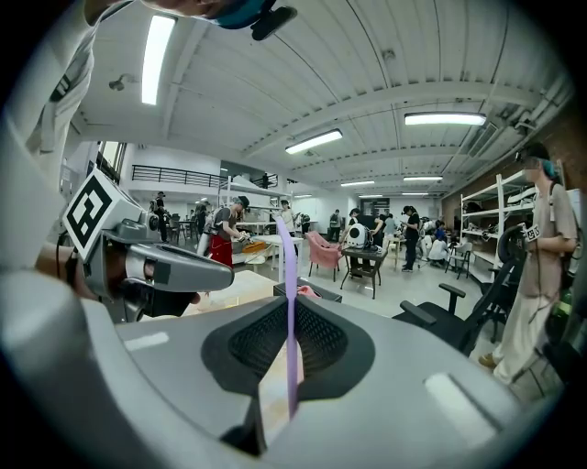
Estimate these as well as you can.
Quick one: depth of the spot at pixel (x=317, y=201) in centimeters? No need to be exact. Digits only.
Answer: 529
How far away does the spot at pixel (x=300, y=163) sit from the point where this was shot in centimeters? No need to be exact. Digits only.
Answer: 423
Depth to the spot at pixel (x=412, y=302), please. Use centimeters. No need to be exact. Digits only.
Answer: 150
